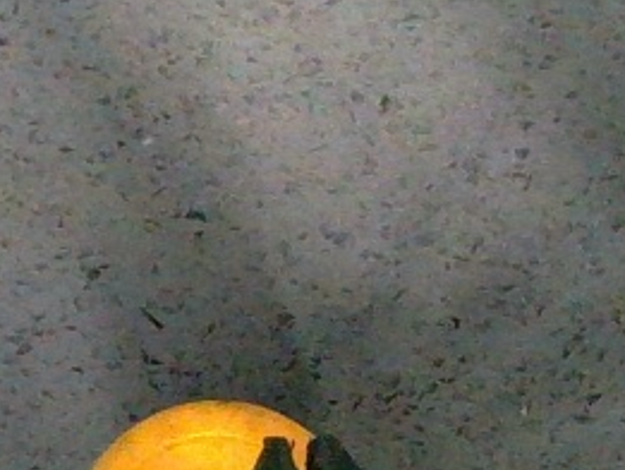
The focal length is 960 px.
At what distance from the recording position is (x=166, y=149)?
0.687 ft

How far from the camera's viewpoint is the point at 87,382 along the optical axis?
0.624ft

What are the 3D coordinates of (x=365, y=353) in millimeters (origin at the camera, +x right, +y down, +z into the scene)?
(10, 24, 195)

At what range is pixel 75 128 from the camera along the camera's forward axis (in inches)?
8.27

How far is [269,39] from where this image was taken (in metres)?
0.220

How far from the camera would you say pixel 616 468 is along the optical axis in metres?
0.190

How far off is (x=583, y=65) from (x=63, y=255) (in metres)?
0.124

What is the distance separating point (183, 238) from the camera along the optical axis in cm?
20.2

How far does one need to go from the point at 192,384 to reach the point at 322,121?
0.214 ft

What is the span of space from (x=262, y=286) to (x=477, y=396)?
4.9cm

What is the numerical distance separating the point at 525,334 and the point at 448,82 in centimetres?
5.9

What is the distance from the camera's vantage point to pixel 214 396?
7.51 inches

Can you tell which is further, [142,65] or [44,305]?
[142,65]

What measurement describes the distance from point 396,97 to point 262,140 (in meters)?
0.032

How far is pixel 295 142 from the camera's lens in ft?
0.693

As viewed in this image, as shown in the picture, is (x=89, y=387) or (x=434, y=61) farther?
(x=434, y=61)

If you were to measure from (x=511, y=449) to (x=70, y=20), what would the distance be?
0.446ft

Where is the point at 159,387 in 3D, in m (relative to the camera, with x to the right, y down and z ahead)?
(-0.031, 0.031, 0.191)

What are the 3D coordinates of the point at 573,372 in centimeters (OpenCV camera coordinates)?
(5.2, 2.8, 19.7)

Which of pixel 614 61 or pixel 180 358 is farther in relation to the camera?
pixel 614 61

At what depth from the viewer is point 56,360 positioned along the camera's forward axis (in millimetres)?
191
